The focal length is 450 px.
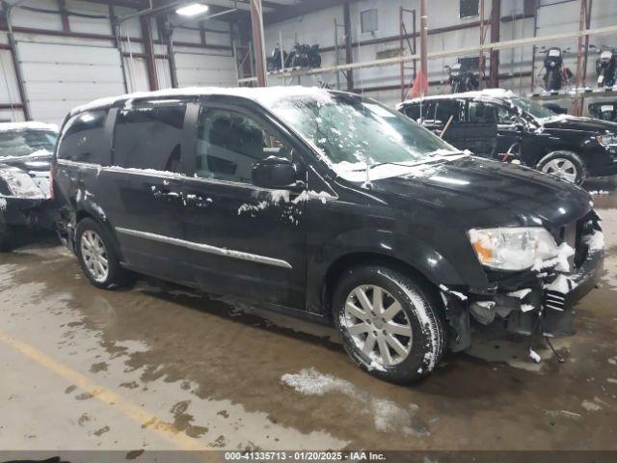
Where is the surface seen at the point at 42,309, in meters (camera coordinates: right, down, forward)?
(-2.28, 0.67, 3.88)

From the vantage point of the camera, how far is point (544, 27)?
12.2 m

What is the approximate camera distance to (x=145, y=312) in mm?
3684

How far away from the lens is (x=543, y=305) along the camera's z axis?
218cm

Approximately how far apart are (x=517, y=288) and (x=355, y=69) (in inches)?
604

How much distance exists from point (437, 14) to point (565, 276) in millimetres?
14003

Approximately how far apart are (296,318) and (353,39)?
1496cm

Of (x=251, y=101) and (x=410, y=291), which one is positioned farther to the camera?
(x=251, y=101)

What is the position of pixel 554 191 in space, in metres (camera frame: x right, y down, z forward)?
(1.39, -0.23, 2.55)

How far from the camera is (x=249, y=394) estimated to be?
2.53m

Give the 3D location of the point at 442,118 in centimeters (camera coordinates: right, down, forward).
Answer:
(246, -207, 827)

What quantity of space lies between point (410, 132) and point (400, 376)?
1745mm

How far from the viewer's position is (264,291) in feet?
9.52

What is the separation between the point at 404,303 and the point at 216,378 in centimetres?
122

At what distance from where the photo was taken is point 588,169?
7039 millimetres

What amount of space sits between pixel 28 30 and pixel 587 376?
48.8 feet

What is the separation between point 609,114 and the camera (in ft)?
34.2

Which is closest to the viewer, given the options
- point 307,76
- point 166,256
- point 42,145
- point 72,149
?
point 166,256

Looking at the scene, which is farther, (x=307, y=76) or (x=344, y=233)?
(x=307, y=76)

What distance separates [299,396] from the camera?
2.47m

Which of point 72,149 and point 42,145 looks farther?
point 42,145

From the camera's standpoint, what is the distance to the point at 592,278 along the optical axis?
2414 millimetres

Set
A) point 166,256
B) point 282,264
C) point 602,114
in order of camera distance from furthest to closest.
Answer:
1. point 602,114
2. point 166,256
3. point 282,264
